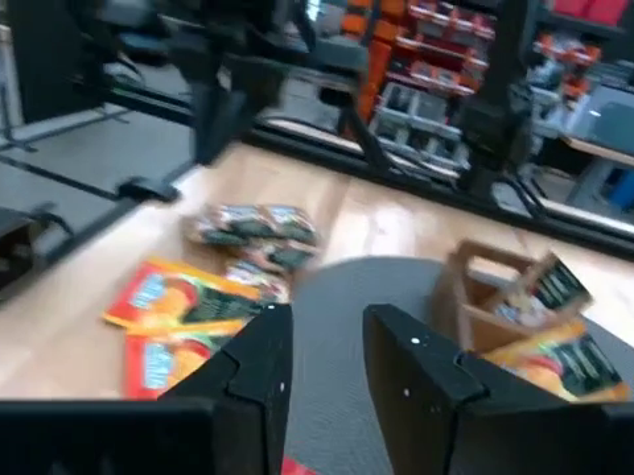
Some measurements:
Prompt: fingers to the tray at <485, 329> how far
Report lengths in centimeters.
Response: The straight-line distance between the gripper tips and the tray at <485, 329> is 23.8 centimeters.

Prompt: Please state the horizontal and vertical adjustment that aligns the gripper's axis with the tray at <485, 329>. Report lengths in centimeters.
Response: To center the tray at <485, 329> on the tool axis, the gripper moves 12.8 centimeters right and 11.0 centimeters down.

